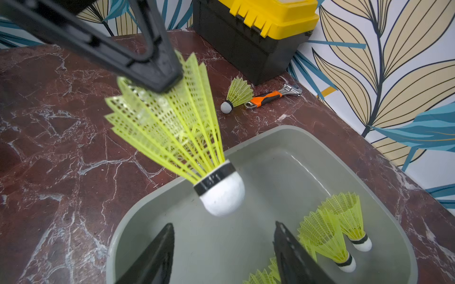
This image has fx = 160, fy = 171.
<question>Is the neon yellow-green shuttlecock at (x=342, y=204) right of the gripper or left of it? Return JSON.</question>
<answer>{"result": "right"}</answer>
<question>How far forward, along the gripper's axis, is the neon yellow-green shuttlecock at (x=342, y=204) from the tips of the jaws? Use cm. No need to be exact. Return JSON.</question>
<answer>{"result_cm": 14}</answer>
